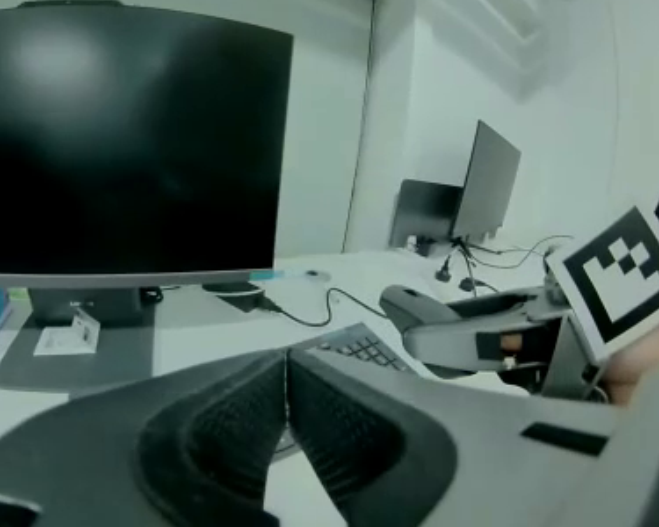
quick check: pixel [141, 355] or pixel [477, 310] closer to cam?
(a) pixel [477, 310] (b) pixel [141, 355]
a
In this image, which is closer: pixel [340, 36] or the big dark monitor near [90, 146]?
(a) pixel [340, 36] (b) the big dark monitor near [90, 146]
b
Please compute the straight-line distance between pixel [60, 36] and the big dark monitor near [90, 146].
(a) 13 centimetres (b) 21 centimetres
a
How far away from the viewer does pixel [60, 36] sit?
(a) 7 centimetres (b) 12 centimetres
b
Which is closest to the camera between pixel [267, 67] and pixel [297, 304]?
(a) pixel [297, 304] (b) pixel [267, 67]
b
